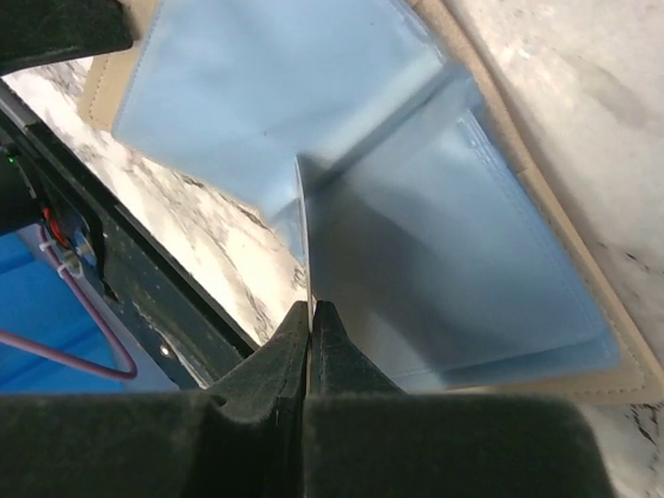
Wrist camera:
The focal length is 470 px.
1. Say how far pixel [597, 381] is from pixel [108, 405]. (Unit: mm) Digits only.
115
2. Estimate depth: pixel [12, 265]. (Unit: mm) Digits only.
515
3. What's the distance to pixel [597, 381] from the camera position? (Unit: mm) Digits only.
113
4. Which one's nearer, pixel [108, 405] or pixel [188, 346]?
pixel [108, 405]
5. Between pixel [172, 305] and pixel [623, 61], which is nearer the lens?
pixel [623, 61]
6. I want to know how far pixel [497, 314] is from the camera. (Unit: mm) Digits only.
121
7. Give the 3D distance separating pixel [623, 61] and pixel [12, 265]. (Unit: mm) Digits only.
594
